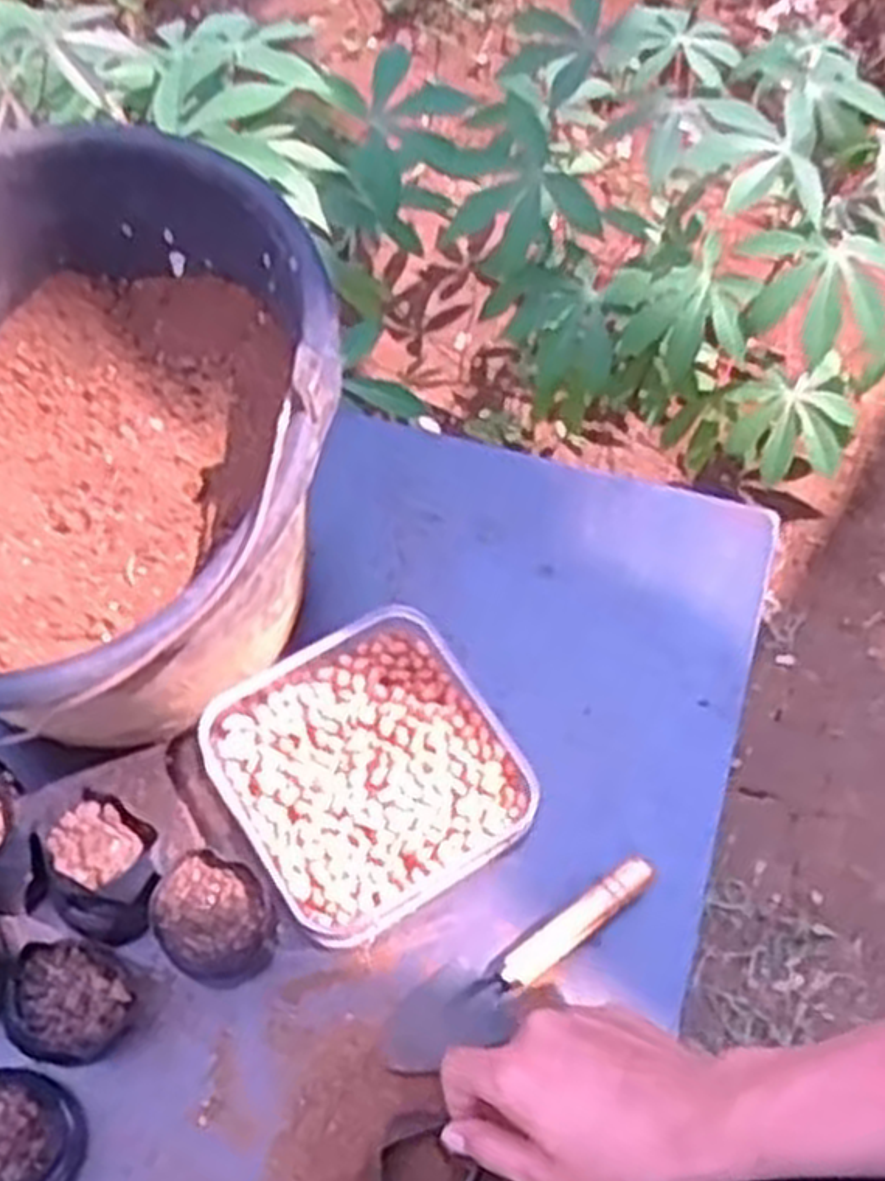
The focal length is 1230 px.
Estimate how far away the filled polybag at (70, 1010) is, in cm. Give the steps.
Edges: (6, 1002), (137, 1002)
True size: about 6.9 cm
Apparent size = 137 - 6 = 131 px
Distance from the camera = focal length * true size / apparent size = 1230 * 6.9 / 131 = 64.8 cm
